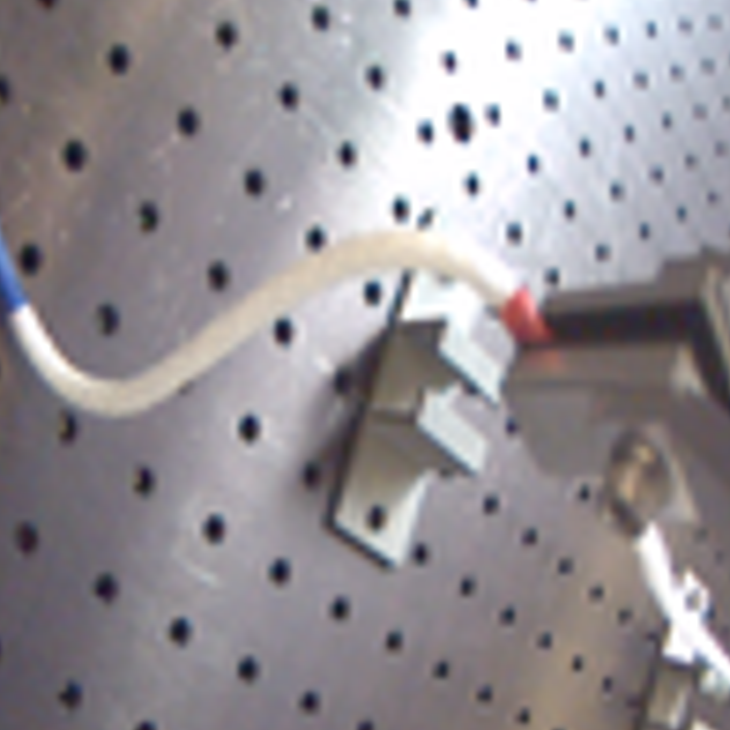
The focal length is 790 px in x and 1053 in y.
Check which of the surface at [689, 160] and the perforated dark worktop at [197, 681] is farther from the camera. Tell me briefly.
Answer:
The surface at [689, 160] is further away.
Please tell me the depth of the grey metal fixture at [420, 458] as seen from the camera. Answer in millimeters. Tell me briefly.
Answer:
I'd estimate 250 millimetres.
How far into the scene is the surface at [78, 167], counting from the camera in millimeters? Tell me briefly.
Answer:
It's roughly 217 millimetres from the lens.
